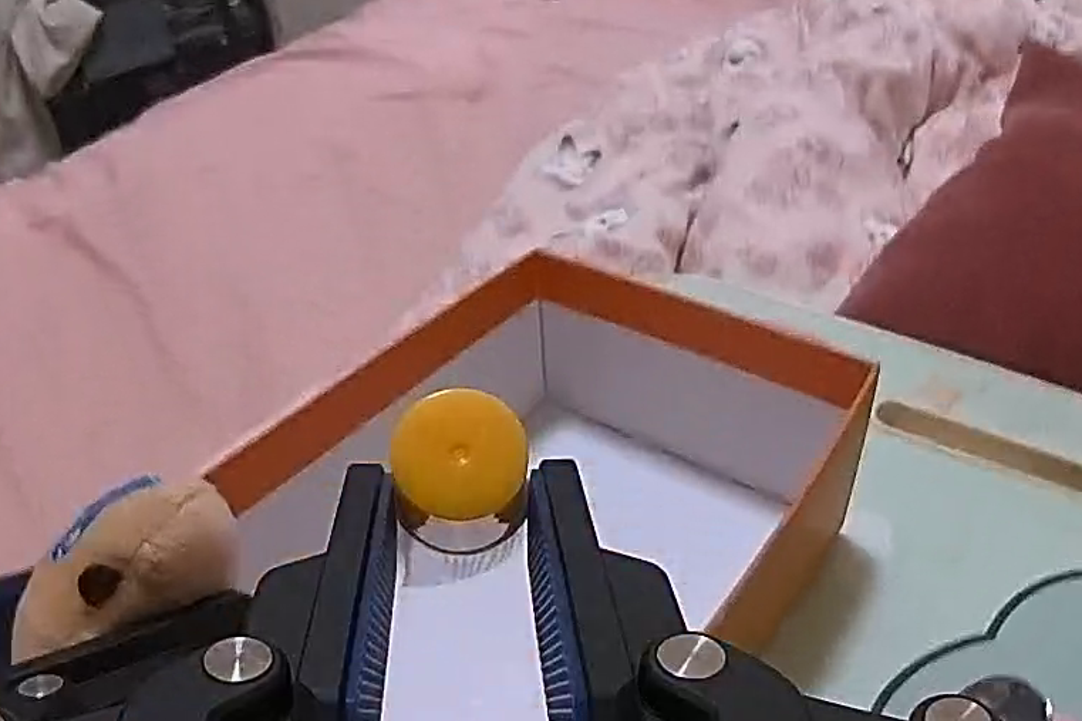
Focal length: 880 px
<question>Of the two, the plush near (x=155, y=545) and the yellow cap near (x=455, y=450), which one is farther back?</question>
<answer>plush</answer>
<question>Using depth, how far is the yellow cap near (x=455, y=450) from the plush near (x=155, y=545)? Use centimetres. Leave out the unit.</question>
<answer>6.0</answer>
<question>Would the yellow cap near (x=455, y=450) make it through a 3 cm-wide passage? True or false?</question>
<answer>True</answer>
